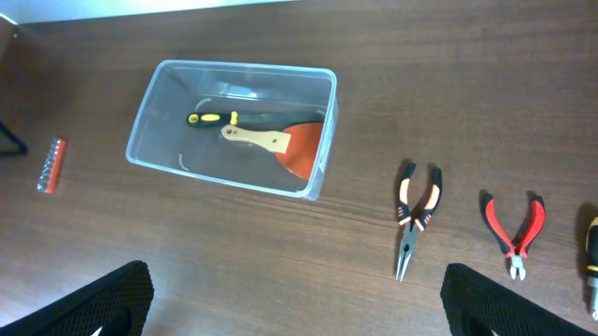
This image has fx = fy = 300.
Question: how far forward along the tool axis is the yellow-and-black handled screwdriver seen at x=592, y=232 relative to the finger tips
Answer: 8.9 inches

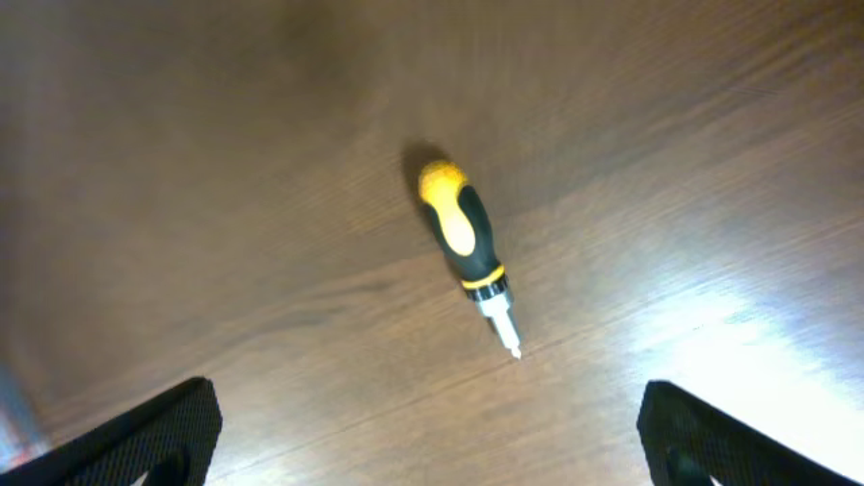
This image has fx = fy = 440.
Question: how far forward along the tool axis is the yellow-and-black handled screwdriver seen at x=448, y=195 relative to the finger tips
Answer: 5.5 inches

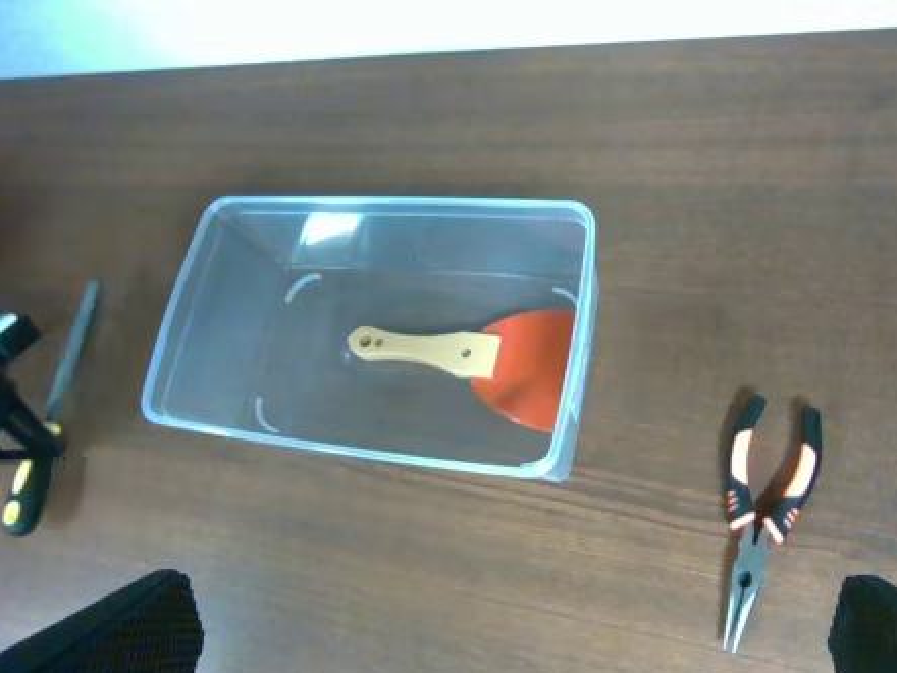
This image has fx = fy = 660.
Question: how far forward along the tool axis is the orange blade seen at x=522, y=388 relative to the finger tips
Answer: 14.7 inches

